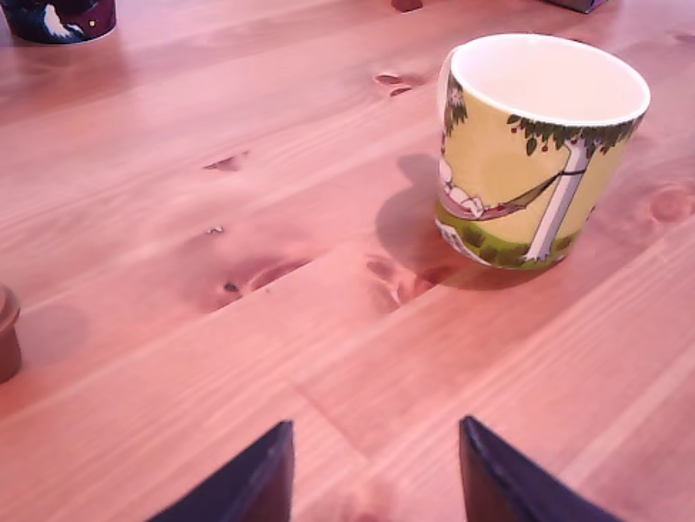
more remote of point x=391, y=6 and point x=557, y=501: Point x=391, y=6
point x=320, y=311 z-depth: 27.4 cm
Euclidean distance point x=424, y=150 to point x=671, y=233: 13.8 cm
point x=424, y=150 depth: 37.6 cm
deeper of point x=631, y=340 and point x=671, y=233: Point x=671, y=233
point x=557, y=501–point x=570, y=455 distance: 15.3 cm
